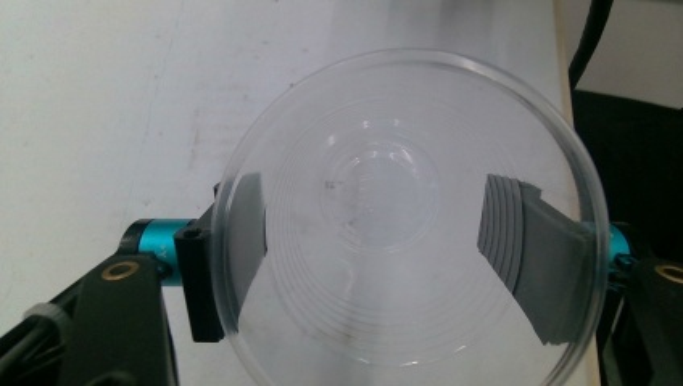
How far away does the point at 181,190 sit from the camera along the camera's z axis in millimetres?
241

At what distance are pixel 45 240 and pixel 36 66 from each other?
0.144 metres

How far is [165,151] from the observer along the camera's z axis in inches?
9.84

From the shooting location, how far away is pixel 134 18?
0.286 metres

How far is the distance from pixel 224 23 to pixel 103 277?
27.1 cm

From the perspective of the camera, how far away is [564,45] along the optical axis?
10.69 inches

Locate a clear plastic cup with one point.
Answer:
[403, 217]

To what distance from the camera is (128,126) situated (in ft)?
0.843

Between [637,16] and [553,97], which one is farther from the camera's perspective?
[637,16]

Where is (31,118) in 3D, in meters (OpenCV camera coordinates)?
(-0.233, -0.056, 0.261)

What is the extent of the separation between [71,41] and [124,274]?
0.311m

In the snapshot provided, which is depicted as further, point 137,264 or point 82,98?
point 82,98

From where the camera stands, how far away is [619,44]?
3.244 feet

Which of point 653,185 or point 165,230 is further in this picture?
point 653,185

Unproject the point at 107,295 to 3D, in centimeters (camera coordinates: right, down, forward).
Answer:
(-4.1, 1.8, 6.0)

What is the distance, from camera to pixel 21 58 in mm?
277

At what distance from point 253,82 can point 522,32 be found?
21.4 cm

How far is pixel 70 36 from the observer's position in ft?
0.925
